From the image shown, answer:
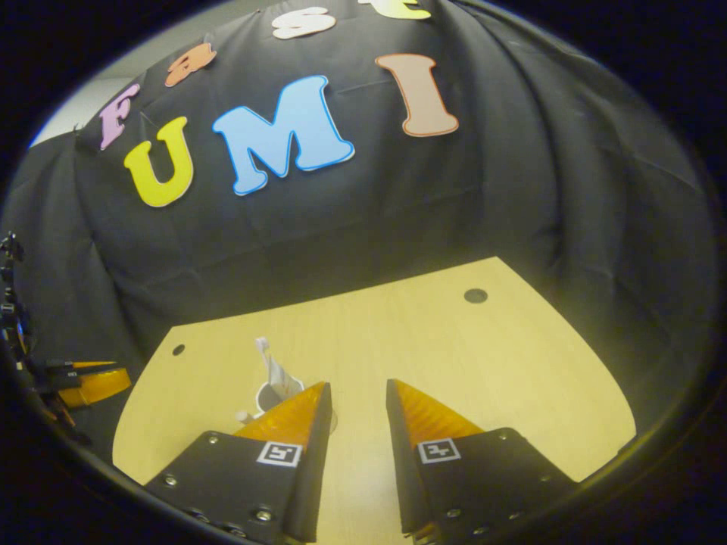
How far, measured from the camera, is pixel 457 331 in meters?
0.422

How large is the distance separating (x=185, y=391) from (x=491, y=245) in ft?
3.139

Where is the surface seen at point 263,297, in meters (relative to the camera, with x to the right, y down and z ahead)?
(-0.322, 0.085, 0.762)

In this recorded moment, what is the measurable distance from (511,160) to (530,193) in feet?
0.420

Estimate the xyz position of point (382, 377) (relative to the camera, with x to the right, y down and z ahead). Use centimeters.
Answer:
(3.3, 19.2, 37.4)

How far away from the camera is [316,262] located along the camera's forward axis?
27.68 inches

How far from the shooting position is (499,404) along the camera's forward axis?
26.0cm

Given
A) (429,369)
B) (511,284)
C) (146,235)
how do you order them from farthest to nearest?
1. (146,235)
2. (511,284)
3. (429,369)

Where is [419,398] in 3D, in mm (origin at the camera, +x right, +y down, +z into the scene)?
(30, 72, 111)

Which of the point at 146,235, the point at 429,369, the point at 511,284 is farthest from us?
the point at 146,235

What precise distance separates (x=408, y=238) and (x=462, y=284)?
0.213 metres

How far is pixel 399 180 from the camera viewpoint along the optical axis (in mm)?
600

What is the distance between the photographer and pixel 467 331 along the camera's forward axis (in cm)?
41.3

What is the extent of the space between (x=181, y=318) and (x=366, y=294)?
2.595 feet

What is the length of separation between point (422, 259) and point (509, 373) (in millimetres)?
458

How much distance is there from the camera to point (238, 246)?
0.678 metres

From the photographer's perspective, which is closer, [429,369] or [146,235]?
[429,369]

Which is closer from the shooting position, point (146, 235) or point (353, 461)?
point (353, 461)

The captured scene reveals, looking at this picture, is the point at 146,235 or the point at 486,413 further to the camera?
the point at 146,235

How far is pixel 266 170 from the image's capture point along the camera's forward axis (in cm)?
57.1

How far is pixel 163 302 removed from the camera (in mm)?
776

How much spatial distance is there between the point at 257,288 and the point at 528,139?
999mm

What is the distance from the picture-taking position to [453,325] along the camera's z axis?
43.9 centimetres
